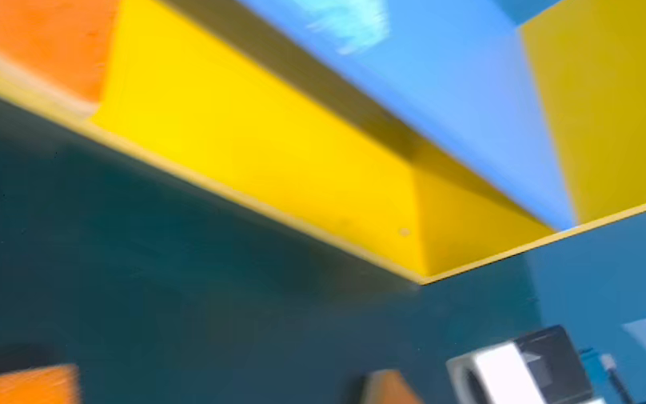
In this image, the depth of the spot at column 45, row 246 is roughly 255 millimetres.
The spot at column 169, row 134 appears at a camera distance of 329 millimetres.
From where the picture was taken, the spot at column 366, row 186 is about 478 millimetres away.
As far as I can tell, the spot at column 17, row 58 is 242 millimetres from the camera.
Along the camera's viewing axis, the spot at column 432, row 5 is 363 millimetres out.
